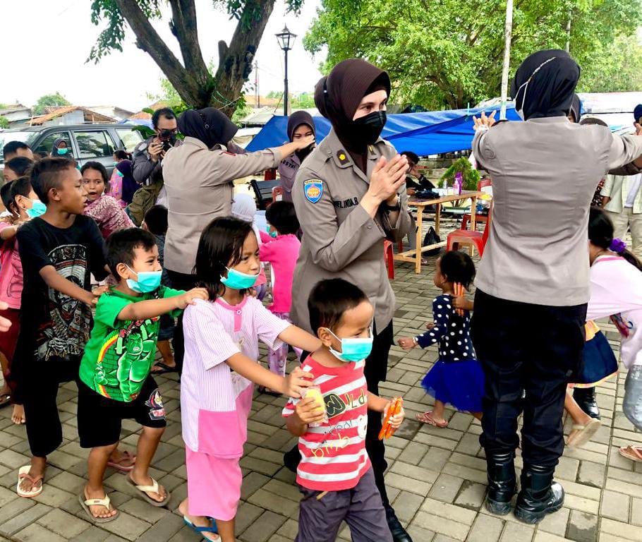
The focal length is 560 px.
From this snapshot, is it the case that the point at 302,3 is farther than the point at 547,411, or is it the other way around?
the point at 302,3

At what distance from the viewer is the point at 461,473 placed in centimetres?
312

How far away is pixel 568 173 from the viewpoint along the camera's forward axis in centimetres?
235

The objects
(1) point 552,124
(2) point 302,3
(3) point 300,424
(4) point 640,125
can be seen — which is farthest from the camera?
(2) point 302,3

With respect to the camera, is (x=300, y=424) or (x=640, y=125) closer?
(x=300, y=424)

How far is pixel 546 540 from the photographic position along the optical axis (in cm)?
256

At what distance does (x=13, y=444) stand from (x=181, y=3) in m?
6.52

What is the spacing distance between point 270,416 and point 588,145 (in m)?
2.57

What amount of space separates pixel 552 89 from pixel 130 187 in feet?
16.0

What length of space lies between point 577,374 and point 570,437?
0.82 meters

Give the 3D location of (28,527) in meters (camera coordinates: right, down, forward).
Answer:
(-1.42, 1.25, 2.74)

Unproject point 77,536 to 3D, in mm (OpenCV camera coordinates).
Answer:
(-1152, 1259, 2670)

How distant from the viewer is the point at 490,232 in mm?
2656

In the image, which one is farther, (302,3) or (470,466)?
(302,3)

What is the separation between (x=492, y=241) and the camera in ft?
8.66

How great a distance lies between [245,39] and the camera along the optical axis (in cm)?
826

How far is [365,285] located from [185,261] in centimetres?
151

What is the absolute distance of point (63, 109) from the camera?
49.5 metres

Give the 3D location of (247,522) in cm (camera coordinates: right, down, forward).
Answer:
(-35, 122, 273)

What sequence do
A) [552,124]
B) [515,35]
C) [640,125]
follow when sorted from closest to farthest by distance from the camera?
1. [552,124]
2. [640,125]
3. [515,35]

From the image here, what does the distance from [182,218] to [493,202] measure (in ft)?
6.01

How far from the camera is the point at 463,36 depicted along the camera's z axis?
20984mm

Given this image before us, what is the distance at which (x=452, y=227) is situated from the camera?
11688 millimetres
